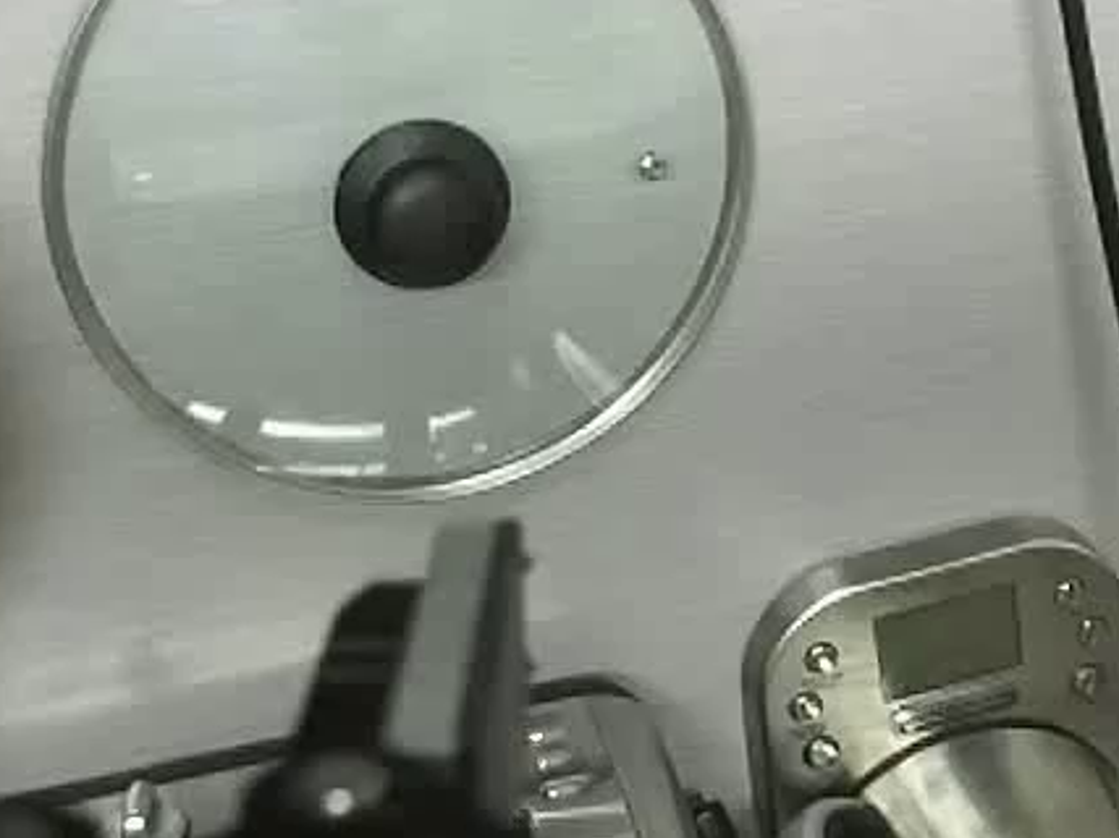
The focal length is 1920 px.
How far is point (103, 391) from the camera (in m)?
0.676
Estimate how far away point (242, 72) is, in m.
0.644
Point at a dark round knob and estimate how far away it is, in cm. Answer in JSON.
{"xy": [425, 189], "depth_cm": 64.1}
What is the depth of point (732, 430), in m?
0.746
